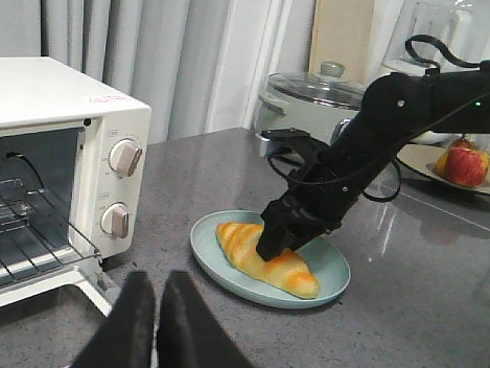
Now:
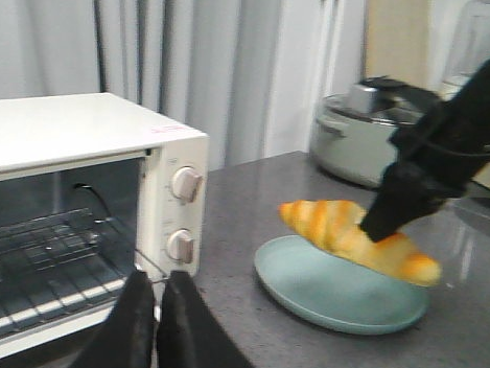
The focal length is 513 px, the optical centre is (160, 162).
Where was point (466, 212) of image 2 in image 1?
[392, 192]
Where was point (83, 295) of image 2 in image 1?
[7, 270]
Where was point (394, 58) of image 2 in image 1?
[339, 39]
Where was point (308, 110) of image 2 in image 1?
[253, 86]
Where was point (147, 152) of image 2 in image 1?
[86, 122]
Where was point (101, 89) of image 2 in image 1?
[42, 52]
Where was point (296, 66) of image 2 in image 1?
[244, 41]
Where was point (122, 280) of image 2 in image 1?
[52, 255]
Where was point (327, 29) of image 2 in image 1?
[276, 6]
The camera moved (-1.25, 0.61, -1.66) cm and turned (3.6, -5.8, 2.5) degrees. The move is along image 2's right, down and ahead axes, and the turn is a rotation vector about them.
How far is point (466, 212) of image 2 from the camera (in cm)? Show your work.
In image 1: (392, 192)
Lens distortion: small
Without the rotation = (392, 192) rotated by (-3.6, 5.8, -2.5) degrees = (461, 215)
Parallax in x = 461 − 466 = -5 px, too small to triangulate
Depth ≈ 90.3 cm
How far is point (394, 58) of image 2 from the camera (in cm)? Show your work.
In image 1: (339, 39)
Lens distortion: small
Without the rotation = (339, 39) rotated by (-3.6, 5.8, -2.5) degrees = (392, 59)
Parallax in x = 392 − 394 = -2 px, too small to triangulate
Depth ≈ 122.7 cm
